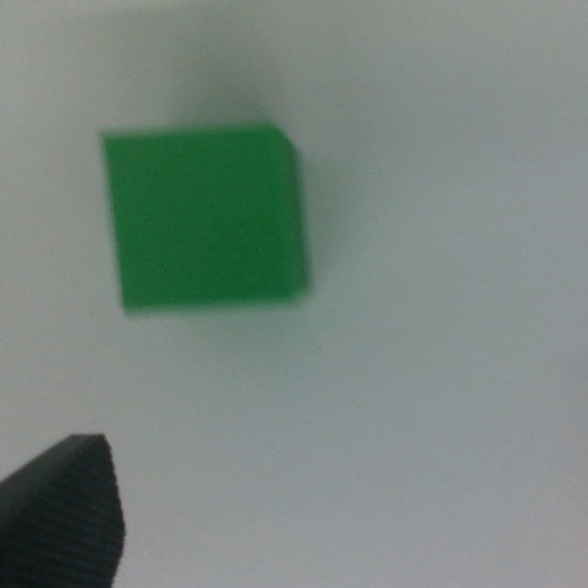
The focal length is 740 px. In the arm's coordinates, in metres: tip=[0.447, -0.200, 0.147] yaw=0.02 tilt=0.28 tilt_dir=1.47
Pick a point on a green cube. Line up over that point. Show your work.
Green cube: pixel (201, 182)
Going straight down, the gripper lands at: (374, 350)
Error right in the picture ≈ -0.047 m
Error up in the picture ≈ 0.057 m
Picture right, in the arm's axes = (cos(yaw), sin(yaw)) = (cos(0.02), sin(0.02)) = (1.000, 0.020)
Picture up, in the arm's axes = (-sin(yaw), cos(yaw)) = (-0.020, 1.000)
Move = error right × picture right + error up × picture up = -0.047 × (1.000, 0.020) + 0.057 × (-0.020, 1.000) = (-0.048, 0.056) m
New position = tip + move = (0.447, -0.200) + (-0.048, 0.056) = (0.399, -0.144) m
Length of the move = √((-0.048)² + 0.056²) = 0.074 m
Lined up to begin with (within 0.02 m)? 0.074 ≥ 0.02, so no
